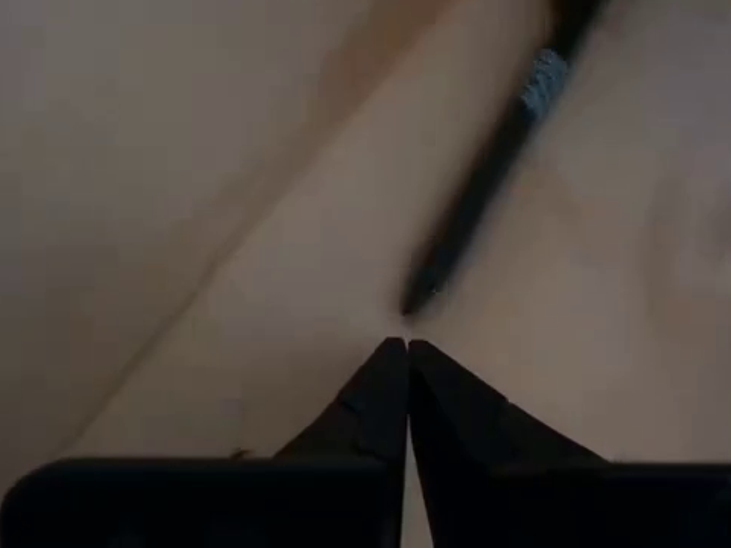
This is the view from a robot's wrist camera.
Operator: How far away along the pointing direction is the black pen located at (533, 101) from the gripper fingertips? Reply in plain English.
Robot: In the gripper's forward direction, the gap from the tips to the black pen located at (533, 101) measures 0.051 meters.
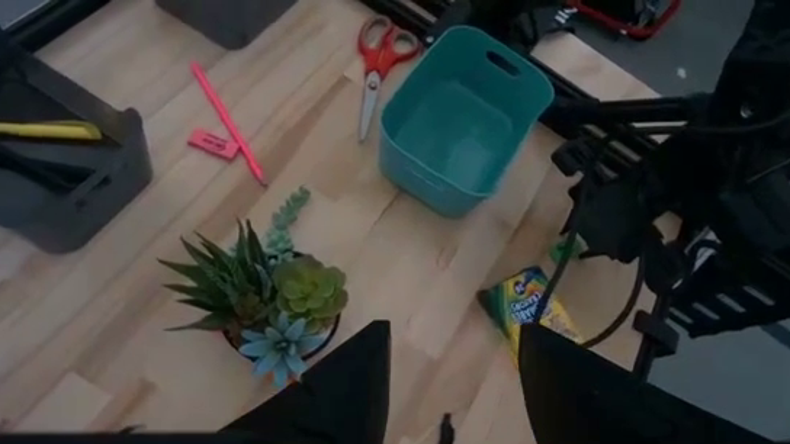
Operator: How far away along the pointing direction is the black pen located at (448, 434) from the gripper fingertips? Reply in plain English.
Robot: In the gripper's forward direction, the gap from the tips to the black pen located at (448, 434) measures 0.274 meters.
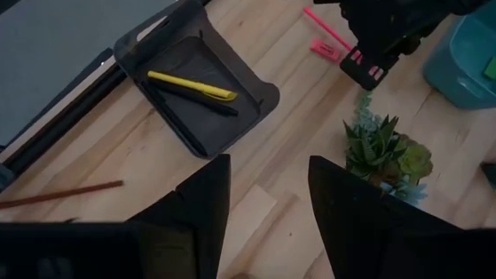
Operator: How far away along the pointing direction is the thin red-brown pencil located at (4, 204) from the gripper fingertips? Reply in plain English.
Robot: In the gripper's forward direction, the gap from the tips to the thin red-brown pencil located at (4, 204) measures 0.217 meters.
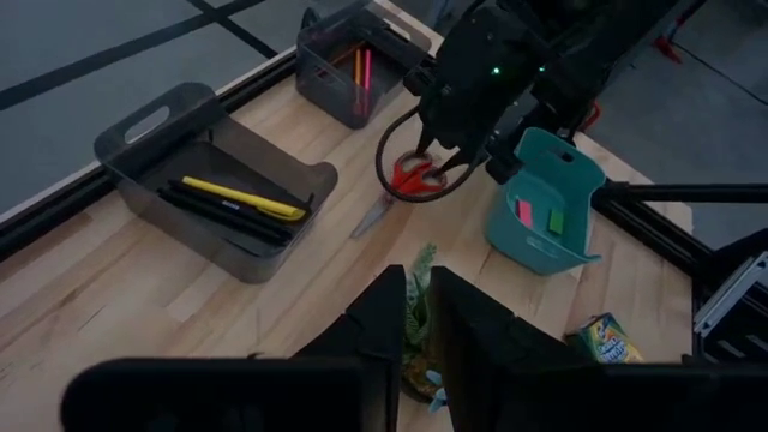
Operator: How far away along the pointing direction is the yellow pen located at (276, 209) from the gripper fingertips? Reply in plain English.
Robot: In the gripper's forward direction, the gap from the tips to the yellow pen located at (276, 209) measures 0.318 meters.
